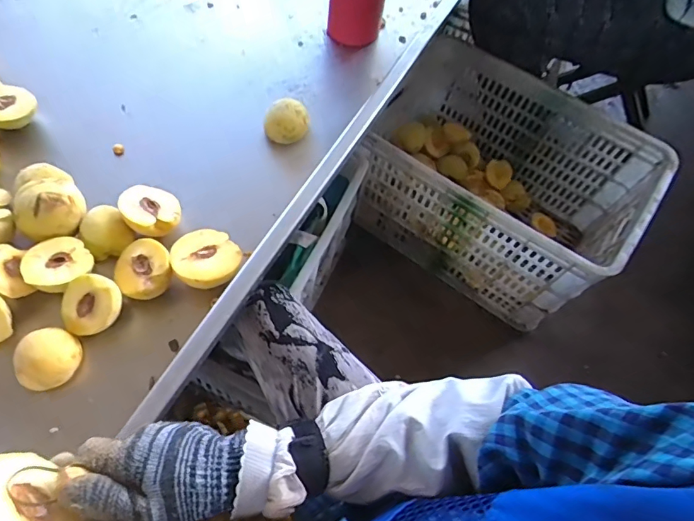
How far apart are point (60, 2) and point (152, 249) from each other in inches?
21.85

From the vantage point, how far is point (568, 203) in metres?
1.156

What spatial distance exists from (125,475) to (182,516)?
0.151 feet

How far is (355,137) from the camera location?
590 mm

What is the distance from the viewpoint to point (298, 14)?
2.654 feet

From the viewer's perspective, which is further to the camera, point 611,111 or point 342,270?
point 611,111

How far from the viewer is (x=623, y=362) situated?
110.0cm

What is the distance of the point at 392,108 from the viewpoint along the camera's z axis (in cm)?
105.3

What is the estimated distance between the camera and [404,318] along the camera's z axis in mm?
1023

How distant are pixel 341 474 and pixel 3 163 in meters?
0.614

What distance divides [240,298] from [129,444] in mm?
210

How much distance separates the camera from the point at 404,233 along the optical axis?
40.24 inches

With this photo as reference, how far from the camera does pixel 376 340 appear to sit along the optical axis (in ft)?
3.401

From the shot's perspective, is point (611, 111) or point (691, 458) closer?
point (691, 458)

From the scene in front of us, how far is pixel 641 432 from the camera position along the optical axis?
25.1cm

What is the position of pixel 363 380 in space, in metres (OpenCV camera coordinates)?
(0.018, 0.141, 0.527)

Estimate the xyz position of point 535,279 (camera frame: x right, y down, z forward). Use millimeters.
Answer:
(350, 39, 890)

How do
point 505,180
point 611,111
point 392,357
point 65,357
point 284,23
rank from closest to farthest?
1. point 65,357
2. point 284,23
3. point 392,357
4. point 505,180
5. point 611,111

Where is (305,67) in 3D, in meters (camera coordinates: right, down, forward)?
(-0.070, -0.302, 0.742)

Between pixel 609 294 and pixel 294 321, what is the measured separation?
0.872 meters

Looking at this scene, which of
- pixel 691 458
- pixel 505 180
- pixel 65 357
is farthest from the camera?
pixel 505 180

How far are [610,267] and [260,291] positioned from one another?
0.601 m
